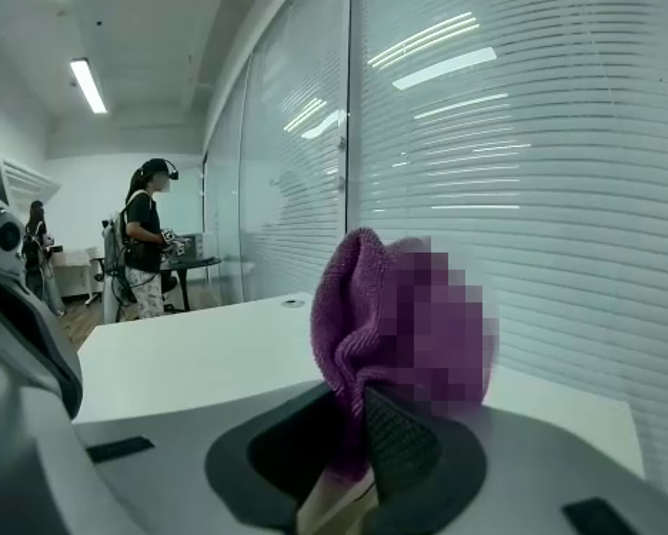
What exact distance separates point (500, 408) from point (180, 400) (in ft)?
1.360

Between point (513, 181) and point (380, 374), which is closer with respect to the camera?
point (380, 374)

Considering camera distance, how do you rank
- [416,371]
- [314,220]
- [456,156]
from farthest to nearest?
1. [314,220]
2. [456,156]
3. [416,371]

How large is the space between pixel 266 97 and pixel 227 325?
3.842 feet

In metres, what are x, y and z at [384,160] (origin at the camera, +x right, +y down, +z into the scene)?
(0.114, -0.245, 0.453)

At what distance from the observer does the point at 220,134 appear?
2089mm

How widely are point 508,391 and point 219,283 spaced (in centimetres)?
285.4

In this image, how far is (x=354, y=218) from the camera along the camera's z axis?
54.6 cm

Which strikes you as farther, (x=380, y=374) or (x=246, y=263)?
(x=246, y=263)

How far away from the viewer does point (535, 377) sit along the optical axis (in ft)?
0.782

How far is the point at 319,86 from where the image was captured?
0.601 metres

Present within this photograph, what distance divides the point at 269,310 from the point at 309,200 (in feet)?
1.216

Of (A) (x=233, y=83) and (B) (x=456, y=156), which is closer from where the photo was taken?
(B) (x=456, y=156)

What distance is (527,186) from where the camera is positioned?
0.242 meters

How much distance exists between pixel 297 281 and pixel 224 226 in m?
1.456

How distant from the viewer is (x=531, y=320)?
25.3 centimetres

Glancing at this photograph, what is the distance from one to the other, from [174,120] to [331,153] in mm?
4649

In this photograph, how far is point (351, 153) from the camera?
1.698 feet

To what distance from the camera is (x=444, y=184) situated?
13.90 inches

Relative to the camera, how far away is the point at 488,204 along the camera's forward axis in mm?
295

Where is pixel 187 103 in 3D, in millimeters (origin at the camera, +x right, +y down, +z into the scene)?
(-2749, -3030, 3018)

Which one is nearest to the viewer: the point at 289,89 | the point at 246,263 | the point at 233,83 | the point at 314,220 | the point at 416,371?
the point at 416,371

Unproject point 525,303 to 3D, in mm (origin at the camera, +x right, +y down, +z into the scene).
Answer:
(295, 55, 260)
